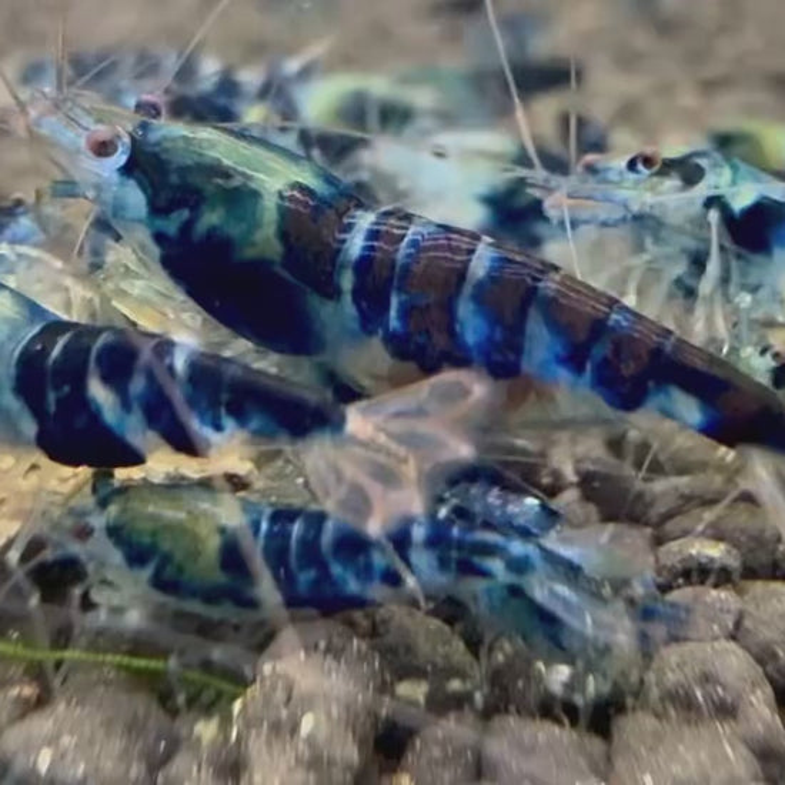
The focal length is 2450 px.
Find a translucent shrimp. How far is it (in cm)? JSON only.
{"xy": [364, 570], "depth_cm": 7.6}
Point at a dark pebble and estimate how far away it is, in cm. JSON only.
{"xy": [423, 658], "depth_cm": 7.6}
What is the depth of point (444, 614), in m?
0.076
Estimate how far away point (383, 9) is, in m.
0.111
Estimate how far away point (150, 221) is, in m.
0.079
